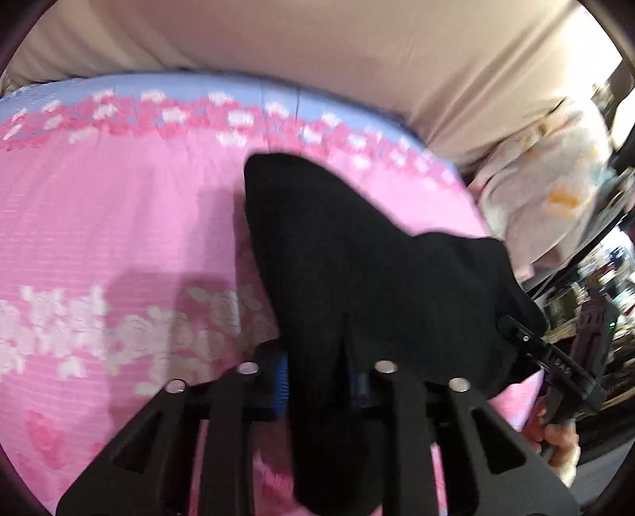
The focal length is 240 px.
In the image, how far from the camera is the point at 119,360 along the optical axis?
10.1 cm

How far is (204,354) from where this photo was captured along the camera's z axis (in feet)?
0.430

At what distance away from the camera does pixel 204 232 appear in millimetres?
173

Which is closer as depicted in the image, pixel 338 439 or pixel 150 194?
pixel 338 439

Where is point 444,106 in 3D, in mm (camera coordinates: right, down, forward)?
(274, -326, 396)

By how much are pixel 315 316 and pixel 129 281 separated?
0.124m

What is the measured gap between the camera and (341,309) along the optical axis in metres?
0.133

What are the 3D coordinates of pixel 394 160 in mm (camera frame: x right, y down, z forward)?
(140, -175, 396)

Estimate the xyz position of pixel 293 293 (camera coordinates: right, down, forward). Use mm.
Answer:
(-12, 18, 128)

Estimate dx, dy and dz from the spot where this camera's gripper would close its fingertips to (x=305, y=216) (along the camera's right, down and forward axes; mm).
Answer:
(-7, -62, 26)

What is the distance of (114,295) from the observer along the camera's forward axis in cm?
11.7

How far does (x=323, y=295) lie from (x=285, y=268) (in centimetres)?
2.6

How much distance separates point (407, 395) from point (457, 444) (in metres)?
0.024

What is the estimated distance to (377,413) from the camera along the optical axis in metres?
0.067

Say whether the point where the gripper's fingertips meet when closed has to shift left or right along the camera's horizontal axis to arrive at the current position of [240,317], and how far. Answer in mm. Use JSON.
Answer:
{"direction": "left", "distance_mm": 50}

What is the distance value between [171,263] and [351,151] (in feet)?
0.966

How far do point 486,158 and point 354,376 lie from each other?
71.7 cm

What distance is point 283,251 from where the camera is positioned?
141 mm

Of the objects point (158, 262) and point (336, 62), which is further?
point (336, 62)

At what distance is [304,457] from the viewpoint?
0.283ft

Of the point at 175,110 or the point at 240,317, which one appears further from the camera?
the point at 175,110

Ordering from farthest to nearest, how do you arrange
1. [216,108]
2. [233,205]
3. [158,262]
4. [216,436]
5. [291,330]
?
[216,108] → [233,205] → [158,262] → [291,330] → [216,436]

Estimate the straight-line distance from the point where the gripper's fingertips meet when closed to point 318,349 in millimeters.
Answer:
21

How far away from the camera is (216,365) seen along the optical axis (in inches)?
5.15

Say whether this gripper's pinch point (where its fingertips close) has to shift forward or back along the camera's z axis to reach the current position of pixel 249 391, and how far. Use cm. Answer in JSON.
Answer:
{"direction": "back", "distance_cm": 5.9}

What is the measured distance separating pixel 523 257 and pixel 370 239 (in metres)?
0.606

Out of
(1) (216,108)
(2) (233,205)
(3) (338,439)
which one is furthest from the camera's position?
(1) (216,108)
